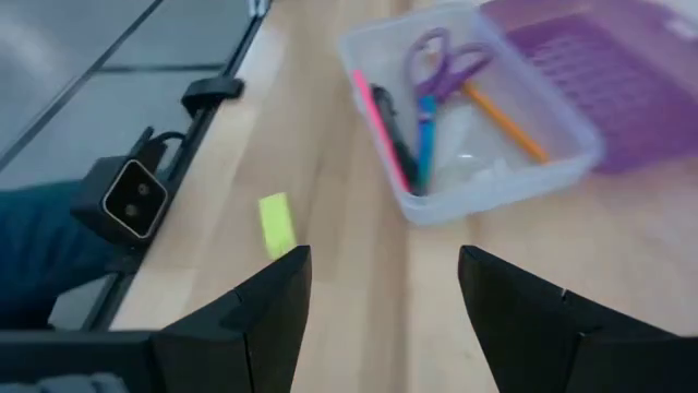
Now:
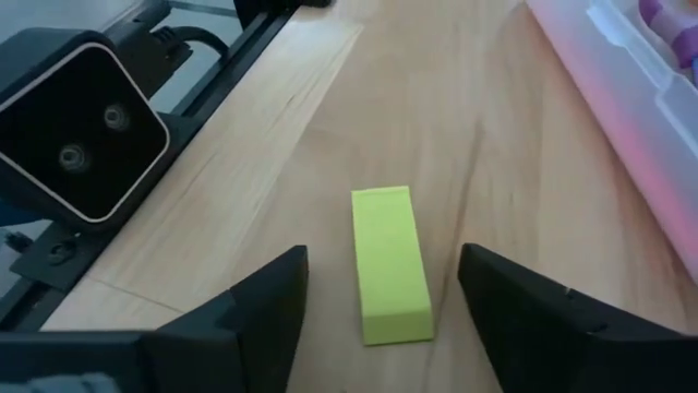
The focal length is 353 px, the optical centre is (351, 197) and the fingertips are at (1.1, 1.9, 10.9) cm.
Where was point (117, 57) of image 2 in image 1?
[140, 163]
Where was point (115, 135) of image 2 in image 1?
[143, 197]
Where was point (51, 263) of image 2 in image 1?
[125, 262]
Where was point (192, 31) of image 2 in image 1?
[165, 134]
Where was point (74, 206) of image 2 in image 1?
[135, 231]
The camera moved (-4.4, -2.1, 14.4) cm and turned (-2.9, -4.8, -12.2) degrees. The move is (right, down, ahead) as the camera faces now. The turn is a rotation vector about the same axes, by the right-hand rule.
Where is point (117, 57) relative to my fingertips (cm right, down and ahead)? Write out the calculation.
Same point in image 1: (140, 163)
Lens distortion: small
With the camera's turn undone = (140, 163) rotated by (2.9, 4.8, 12.2) degrees = (190, 107)
Parallax in x = 190 - 117 = 73 px
Pixels from centre = 190 - 351 = -161 px
Depth = (focal length * move right - pixels from centre * move ahead) / parallax = (353 * (-4.4) - (-161) * 14.4) / 73 = (-1553.2 - (-2318.4)) / 73 = 765.2 / 73 = 10.5 cm
Right of the camera = (x - centre x) * depth / focal length = (117 - 351) * 10.5 / 353 = -7.0 cm
Down from the camera = (y - centre y) * depth / focal length = (57 - 197) * 10.5 / 353 = -4.2 cm
From the fingertips = (right, down, depth) - fingertips = (-7.0, -4.2, 10.5) - (1.1, 1.9, 10.9) = (-8.1, -6.1, -0.4) cm
Is that point where the fingertips would close? no
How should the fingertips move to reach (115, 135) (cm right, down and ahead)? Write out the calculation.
Same point in image 1: (143, 197)
Lens distortion: small
With the camera's turn undone = (143, 197) rotated by (2.9, 4.8, 12.2) degrees = (186, 140)
Parallax in x = 186 - 115 = 71 px
Pixels from centre = 186 - 351 = -165 px
Depth = (focal length * move right - pixels from centre * move ahead) / parallax = (353 * (-4.4) - (-165) * 14.4) / 71 = (-1553.2 - (-2376)) / 71 = 822.8 / 71 = 11.6 cm
Right of the camera = (x - centre x) * depth / focal length = (115 - 351) * 11.6 / 353 = -7.8 cm
Down from the camera = (y - centre y) * depth / focal length = (135 - 197) * 11.6 / 353 = -2.0 cm
From the fingertips = (right, down, depth) - fingertips = (-7.8, -2.0, 11.6) - (1.1, 1.9, 10.9) = (-8.9, -3.9, 0.7) cm
Is that point where the fingertips would close? no
